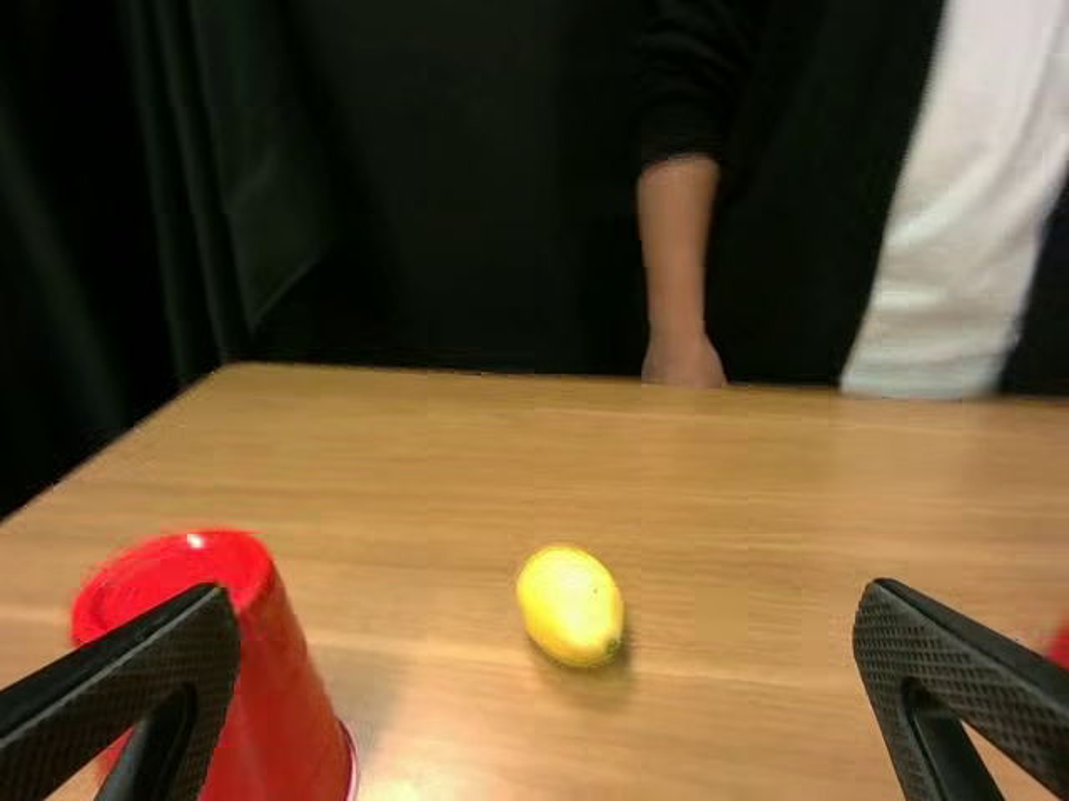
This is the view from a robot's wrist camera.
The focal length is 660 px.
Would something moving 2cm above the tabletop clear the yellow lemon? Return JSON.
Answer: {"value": false}
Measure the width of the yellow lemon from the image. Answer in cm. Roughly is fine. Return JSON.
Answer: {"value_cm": 5}
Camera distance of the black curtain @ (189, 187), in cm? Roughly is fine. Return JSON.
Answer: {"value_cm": 67}
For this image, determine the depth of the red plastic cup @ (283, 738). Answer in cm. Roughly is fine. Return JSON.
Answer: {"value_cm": 23}
